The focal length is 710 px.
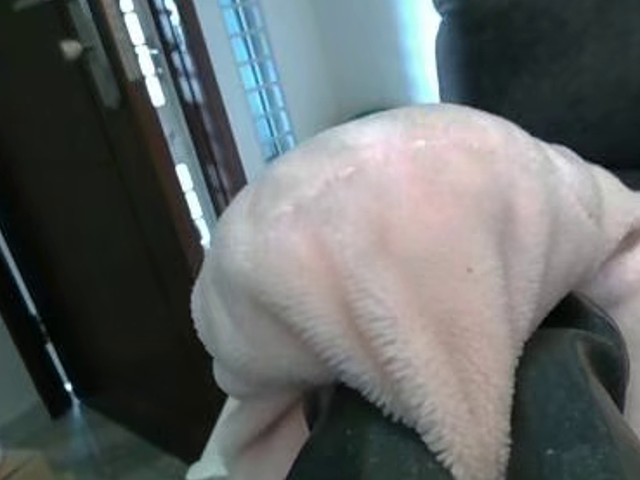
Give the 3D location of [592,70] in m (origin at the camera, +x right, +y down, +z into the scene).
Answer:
(0.239, -0.150, 0.605)

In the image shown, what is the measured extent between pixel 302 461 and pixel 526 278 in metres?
0.03

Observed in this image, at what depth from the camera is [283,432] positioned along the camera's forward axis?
0.324 feet

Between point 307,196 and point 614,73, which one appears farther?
point 614,73

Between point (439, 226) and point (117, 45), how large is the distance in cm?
117.9

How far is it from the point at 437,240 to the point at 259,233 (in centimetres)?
1.8

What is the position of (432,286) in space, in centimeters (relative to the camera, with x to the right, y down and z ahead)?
(1.1, 0.4, 6.5)

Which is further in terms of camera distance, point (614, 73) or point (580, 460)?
point (614, 73)

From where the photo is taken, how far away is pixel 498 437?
0.06 meters

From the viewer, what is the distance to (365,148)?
0.07m

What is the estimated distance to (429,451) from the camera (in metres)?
0.06

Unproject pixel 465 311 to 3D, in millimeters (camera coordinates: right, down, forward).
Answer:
(14, 7, 65)

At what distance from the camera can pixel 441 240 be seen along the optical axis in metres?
0.07

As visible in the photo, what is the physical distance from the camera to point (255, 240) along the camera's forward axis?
0.07 metres

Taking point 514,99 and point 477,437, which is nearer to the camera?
point 477,437

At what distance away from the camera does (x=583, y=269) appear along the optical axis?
8.5cm

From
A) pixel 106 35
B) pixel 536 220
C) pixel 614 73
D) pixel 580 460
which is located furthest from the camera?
pixel 106 35

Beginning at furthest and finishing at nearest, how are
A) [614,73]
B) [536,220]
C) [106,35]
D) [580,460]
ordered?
[106,35] → [614,73] → [536,220] → [580,460]

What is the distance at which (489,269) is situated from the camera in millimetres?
68

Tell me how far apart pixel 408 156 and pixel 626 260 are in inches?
1.89

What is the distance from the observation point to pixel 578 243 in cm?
8.4

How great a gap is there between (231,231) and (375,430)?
29mm
